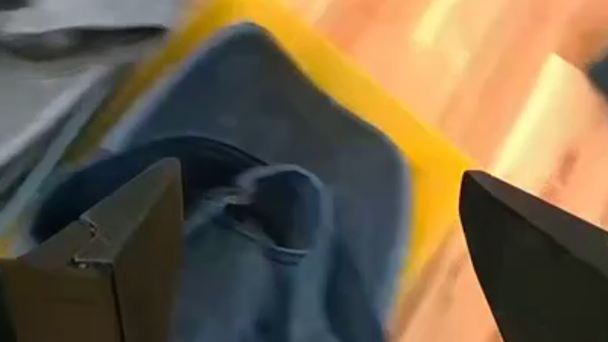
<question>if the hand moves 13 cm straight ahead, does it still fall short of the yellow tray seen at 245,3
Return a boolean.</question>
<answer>True</answer>
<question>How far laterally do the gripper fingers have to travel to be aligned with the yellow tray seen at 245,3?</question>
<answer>57 mm left, more or less.</answer>
